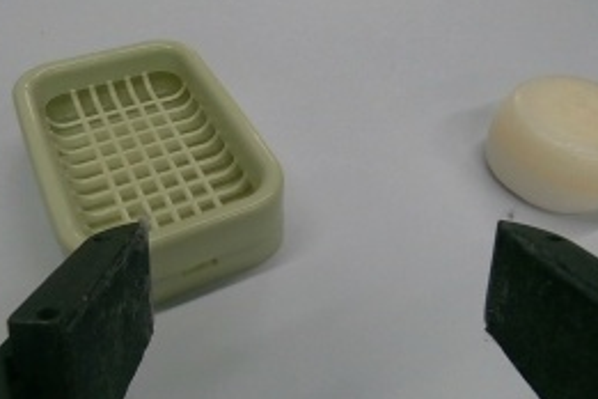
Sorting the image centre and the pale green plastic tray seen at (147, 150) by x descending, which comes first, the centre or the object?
The centre.
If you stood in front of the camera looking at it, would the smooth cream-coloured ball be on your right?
No.
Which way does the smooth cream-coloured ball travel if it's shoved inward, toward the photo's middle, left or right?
Left.
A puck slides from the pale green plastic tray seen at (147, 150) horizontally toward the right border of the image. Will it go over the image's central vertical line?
Yes.
